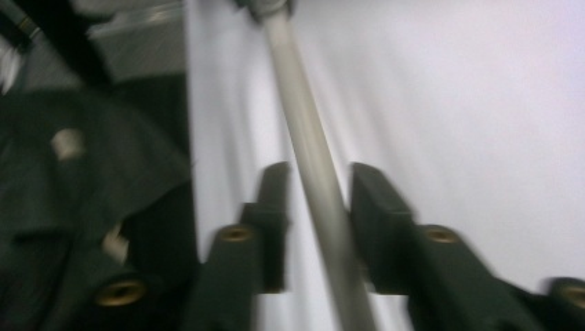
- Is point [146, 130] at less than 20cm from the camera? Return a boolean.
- false
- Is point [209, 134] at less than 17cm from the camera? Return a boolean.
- false
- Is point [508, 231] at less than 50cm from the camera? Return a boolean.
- true
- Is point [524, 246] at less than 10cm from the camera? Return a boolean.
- false
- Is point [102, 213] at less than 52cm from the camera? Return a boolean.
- true
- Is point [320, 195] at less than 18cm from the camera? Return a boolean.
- true
